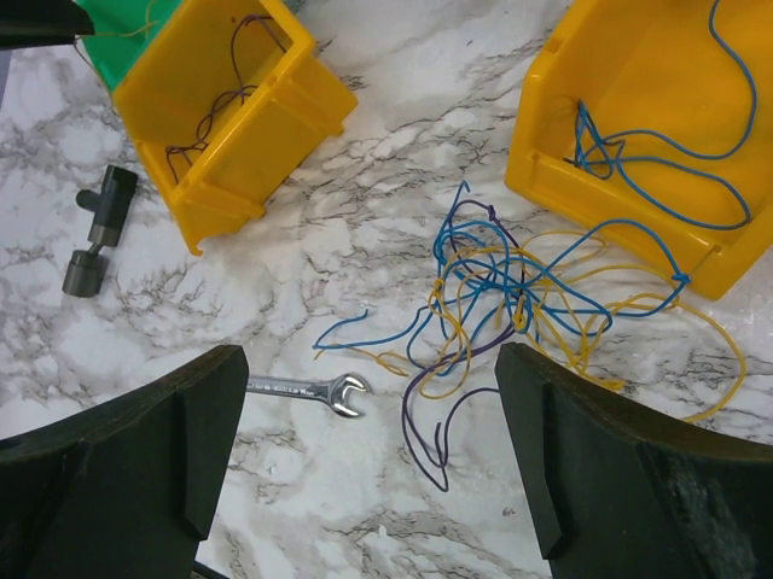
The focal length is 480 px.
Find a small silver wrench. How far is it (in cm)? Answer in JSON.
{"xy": [333, 392], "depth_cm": 32.5}
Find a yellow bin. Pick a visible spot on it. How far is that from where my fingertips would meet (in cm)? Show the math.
Where the fingertips would meet: pixel (370, 354), depth ~ 14.9 cm
Yellow bin: pixel (263, 127), depth ~ 31.2 cm
Forward = object depth - fingertip depth = 31.2 - 14.9 = 16.3 cm
Right of the fingertips ~ -7.7 cm
Down from the fingertips ~ -12.9 cm
Distance = sqrt(forward**2 + right**2 + down**2) = sqrt(16.3**2 + (-7.7)**2 + (-12.9)**2) = 22.2 cm
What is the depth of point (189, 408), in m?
0.105
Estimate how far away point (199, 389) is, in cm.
11.2
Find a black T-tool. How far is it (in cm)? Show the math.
Pixel: (109, 205)
Opposite edges: (72, 294), (114, 167)
Apparent size = sqrt((114 - 72)**2 + (294 - 167)**2) = 134 px
Real size ~ 12.5 cm
Distance from the camera = focal length * real size / apparent size = 480 * 12.5 / 134 = 44.8 cm
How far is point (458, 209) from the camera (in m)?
0.305
